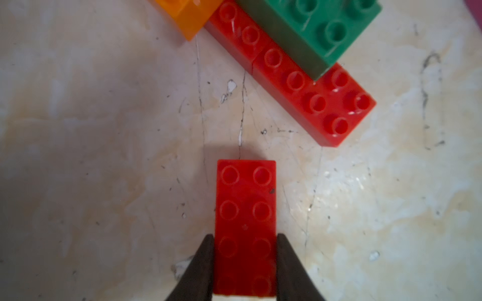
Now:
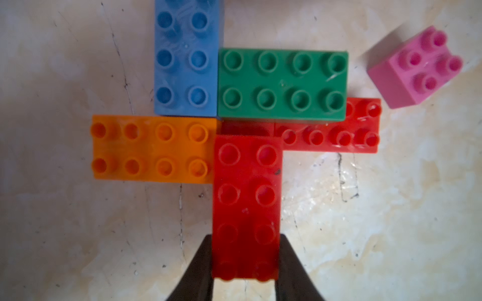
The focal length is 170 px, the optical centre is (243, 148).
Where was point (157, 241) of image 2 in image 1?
[211, 181]
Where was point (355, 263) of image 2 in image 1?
[435, 222]
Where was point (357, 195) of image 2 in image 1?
[442, 142]
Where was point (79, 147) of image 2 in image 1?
[134, 70]
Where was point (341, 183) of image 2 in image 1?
[425, 127]
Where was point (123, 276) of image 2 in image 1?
[169, 218]
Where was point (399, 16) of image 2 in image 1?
out of view
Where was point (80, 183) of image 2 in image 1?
[132, 110]
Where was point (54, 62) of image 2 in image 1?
out of view
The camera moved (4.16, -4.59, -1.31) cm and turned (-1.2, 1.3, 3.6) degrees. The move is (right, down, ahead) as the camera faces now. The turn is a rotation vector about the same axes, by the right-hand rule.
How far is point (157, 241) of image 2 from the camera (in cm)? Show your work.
Match in image 1: (211, 181)
Lens distortion: small, but non-square pixels can throw off triangulation
Depth ≈ 12.8 cm
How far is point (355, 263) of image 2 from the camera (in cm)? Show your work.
Match in image 1: (435, 222)
Lens distortion: small, but non-square pixels can throw off triangulation
Depth ≈ 12.8 cm
